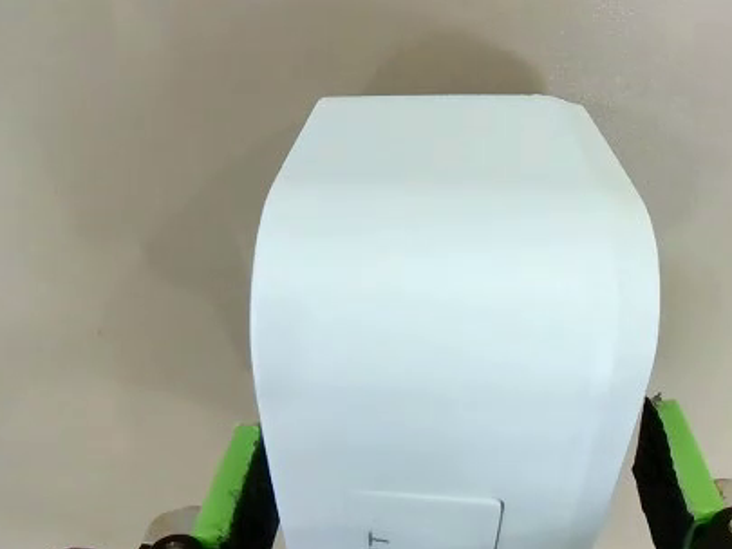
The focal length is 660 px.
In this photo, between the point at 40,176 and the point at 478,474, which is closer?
the point at 478,474

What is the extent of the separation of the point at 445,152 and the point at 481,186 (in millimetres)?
11

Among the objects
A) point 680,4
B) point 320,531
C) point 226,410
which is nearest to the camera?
point 320,531

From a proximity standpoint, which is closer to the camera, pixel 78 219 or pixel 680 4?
pixel 680 4

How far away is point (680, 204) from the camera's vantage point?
0.138 meters

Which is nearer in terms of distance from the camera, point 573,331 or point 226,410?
point 573,331

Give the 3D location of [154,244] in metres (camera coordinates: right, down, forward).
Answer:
(-0.050, -0.007, 0.150)

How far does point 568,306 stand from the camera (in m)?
0.072

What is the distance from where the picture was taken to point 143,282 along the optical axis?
0.513ft

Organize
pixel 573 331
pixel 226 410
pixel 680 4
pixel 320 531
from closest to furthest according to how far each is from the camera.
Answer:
pixel 573 331 < pixel 320 531 < pixel 680 4 < pixel 226 410

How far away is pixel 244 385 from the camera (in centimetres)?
17.2

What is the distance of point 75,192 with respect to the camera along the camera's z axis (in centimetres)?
14.4

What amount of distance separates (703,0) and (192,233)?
0.404 ft

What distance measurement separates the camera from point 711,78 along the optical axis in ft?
0.398

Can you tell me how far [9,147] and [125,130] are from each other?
3.2cm

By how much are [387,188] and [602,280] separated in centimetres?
2.8

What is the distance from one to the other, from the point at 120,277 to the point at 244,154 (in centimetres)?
4.8

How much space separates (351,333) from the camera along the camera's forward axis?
2.91 inches

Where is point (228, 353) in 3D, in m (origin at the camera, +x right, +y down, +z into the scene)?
(-0.035, 0.020, 0.167)

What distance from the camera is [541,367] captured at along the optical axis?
0.242ft

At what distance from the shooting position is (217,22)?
0.122 metres

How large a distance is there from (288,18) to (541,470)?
9.4 cm

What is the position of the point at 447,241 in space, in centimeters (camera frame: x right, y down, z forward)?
(0.9, -0.4, 7.4)
